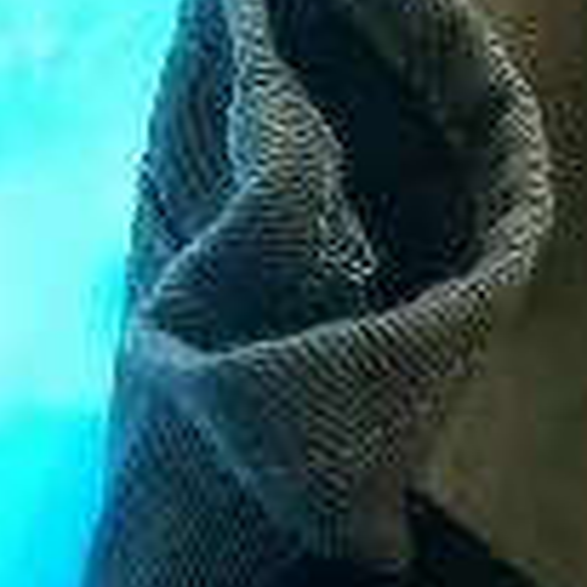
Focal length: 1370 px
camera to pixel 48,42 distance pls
~20.8 centimeters
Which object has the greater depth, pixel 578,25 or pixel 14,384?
pixel 578,25
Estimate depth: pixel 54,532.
~22.2 centimeters
